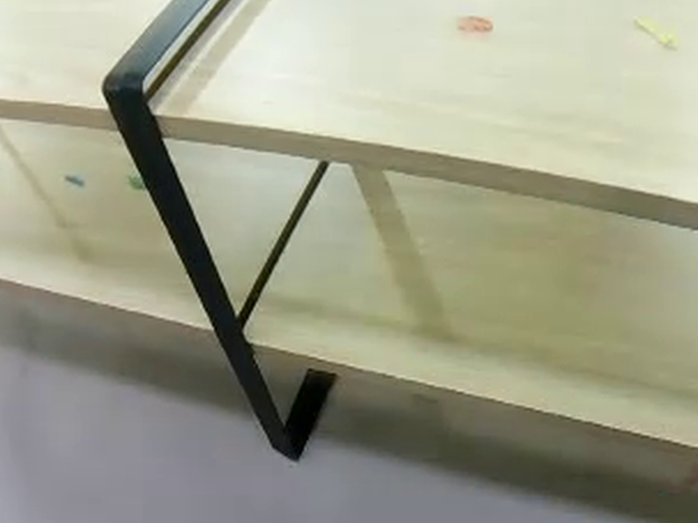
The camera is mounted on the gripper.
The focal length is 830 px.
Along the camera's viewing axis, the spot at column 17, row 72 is 41.8 cm out.
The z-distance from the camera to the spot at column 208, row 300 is 46.8 cm.
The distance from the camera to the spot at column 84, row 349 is 72.4 cm.
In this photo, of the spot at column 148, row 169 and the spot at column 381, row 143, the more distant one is the spot at column 148, row 169.
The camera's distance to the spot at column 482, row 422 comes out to 62.1 cm.
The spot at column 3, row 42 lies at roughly 44.2 cm from the camera.
